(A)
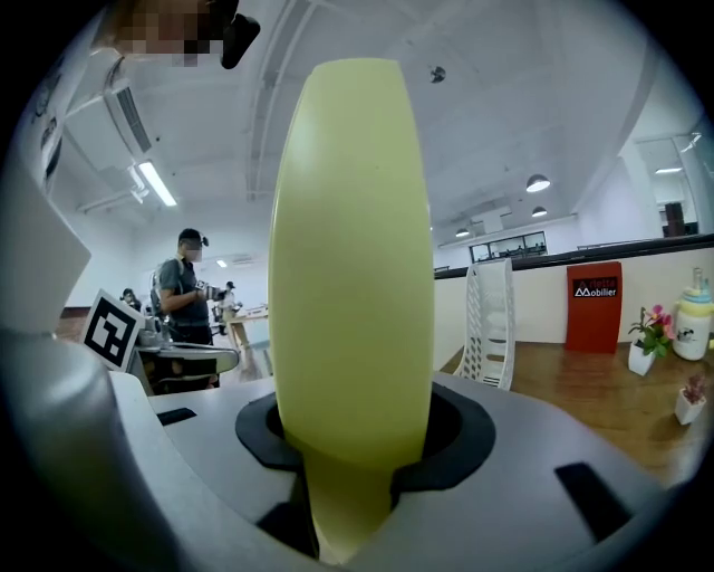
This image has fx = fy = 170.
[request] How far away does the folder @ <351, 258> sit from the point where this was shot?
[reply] The camera is separated from the folder @ <351, 258> by 5 centimeters.
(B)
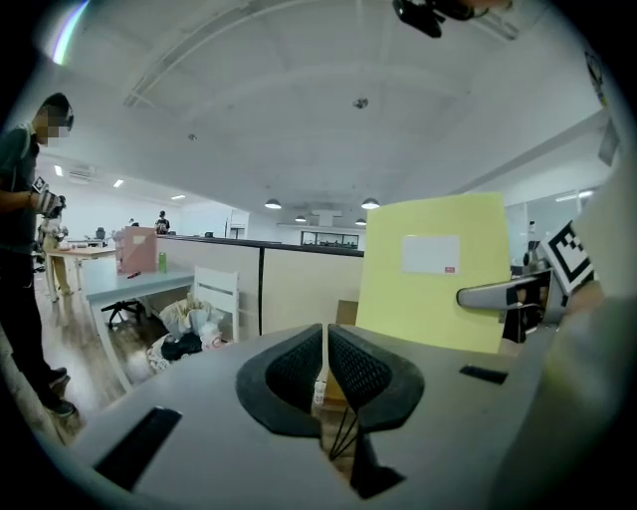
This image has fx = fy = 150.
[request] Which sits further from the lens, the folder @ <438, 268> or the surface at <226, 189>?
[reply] Of the pair the surface at <226, 189> and the folder @ <438, 268>, the one farther out is the surface at <226, 189>.
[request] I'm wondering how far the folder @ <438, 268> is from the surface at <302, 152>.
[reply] The segment joining the surface at <302, 152> and the folder @ <438, 268> has a length of 409 centimeters.
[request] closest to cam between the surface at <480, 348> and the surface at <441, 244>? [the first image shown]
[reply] From the camera's viewpoint, the closer of the surface at <480, 348> and the surface at <441, 244> is the surface at <480, 348>.
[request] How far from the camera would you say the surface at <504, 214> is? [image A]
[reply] In camera coordinates, the surface at <504, 214> has a depth of 415 centimeters.
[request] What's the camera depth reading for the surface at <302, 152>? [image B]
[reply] The surface at <302, 152> sits 333 centimeters from the camera.
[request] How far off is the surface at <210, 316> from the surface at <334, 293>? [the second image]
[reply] Between the surface at <334, 293> and the surface at <210, 316>, the distance is 72 centimeters.
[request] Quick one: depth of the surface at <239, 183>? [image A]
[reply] The estimated depth of the surface at <239, 183> from the camera is 249 centimeters.
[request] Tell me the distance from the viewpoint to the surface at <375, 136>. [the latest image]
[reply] The distance from the camera to the surface at <375, 136> is 264 centimeters.
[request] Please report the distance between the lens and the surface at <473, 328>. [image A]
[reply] The camera sees the surface at <473, 328> at a depth of 33 centimeters.
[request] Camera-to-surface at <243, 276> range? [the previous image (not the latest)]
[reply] As far as I can tell, the surface at <243, 276> is 450 centimeters from the camera.
